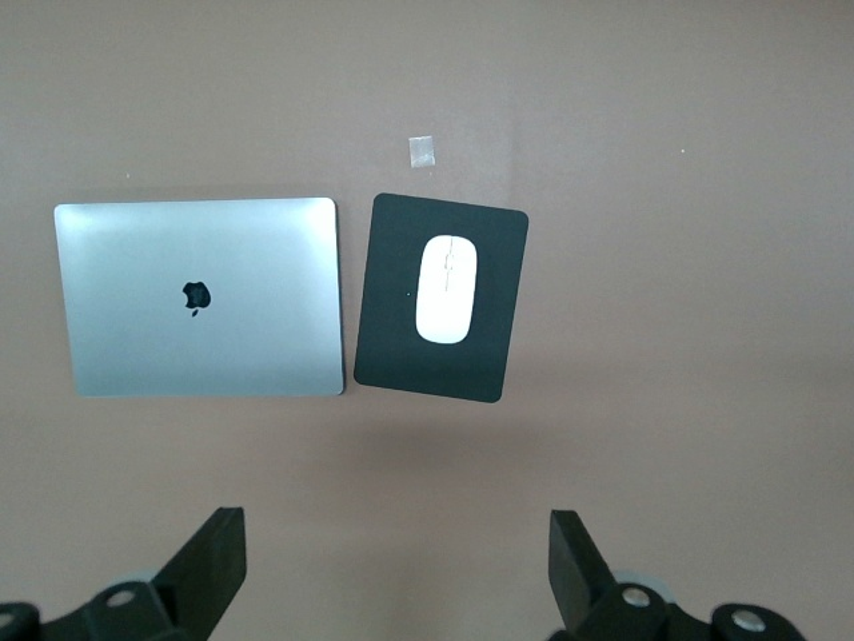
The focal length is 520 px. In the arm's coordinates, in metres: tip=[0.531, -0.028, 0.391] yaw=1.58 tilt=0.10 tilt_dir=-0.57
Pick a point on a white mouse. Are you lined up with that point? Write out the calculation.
White mouse: at (449, 259)
Spot straight below the gripper: (442, 321)
Gap right in the image ≈ 0.008 m
Gap up in the image ≈ 0.065 m
Image right, in the arm's axes = (cos(yaw), sin(yaw)) = (cos(1.58), sin(1.58)) = (-0.009, 1.000)
Image up, in the arm's axes = (-sin(yaw), cos(yaw)) = (-1.000, -0.009)
Move = gap right × image right + gap up × image up = 0.008 × (-0.009, 1.000) + 0.065 × (-1.000, -0.009) = (-0.065, 0.007) m
Target = tip + move = (0.531, -0.028) + (-0.065, 0.007) = (0.466, -0.021) m
Length of the move = √((-0.065)² + 0.007²) = 0.065 m
Lined up (within 0.02 m)? 0.065 ≥ 0.02, so no
